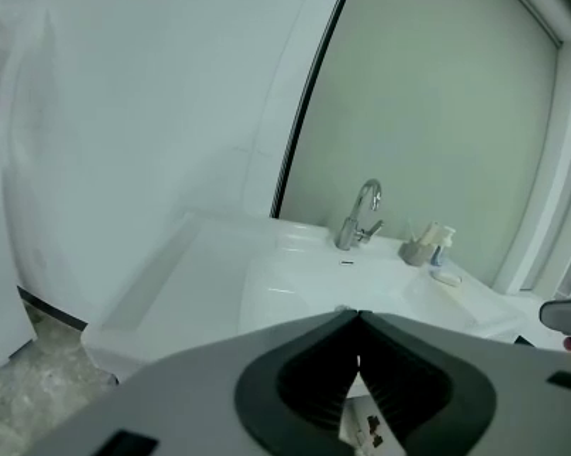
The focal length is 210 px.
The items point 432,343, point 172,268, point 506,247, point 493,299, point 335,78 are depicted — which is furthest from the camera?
point 506,247

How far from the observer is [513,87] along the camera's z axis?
23.43 inches

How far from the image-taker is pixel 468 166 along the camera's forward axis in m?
0.78

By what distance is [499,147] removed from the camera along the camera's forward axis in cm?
73.2

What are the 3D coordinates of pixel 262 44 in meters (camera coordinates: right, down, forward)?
(-0.105, -0.533, 0.530)

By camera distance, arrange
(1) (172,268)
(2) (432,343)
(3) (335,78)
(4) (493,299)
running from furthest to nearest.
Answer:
(3) (335,78) > (4) (493,299) > (1) (172,268) > (2) (432,343)

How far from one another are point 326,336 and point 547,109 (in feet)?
6.53

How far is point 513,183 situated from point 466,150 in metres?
0.53

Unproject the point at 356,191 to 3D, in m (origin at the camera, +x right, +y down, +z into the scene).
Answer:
(0.279, -0.145, 0.817)

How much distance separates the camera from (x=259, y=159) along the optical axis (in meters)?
0.65

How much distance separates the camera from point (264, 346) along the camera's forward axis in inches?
3.16

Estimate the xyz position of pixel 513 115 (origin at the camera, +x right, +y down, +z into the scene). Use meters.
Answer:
(1.244, -0.650, 0.657)

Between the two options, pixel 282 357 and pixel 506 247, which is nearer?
pixel 282 357

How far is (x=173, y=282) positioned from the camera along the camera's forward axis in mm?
387

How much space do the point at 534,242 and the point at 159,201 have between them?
80.00 inches

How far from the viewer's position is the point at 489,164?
769 millimetres

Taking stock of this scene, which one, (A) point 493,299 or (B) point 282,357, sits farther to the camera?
(A) point 493,299

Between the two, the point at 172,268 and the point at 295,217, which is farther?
the point at 295,217

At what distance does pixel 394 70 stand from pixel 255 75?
54.8cm

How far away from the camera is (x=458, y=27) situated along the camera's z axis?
52.8 centimetres

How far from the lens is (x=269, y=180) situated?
671 millimetres

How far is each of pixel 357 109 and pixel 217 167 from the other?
0.54m

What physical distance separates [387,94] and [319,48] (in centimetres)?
31.7
